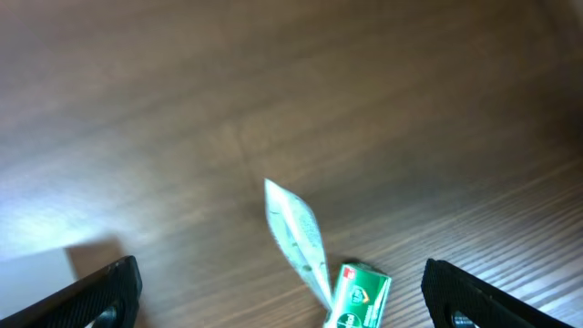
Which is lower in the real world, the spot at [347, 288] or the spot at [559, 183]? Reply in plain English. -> The spot at [559, 183] is lower.
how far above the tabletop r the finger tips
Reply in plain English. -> The drop is 266 millimeters.
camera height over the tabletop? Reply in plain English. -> The camera is at 364 millimeters.
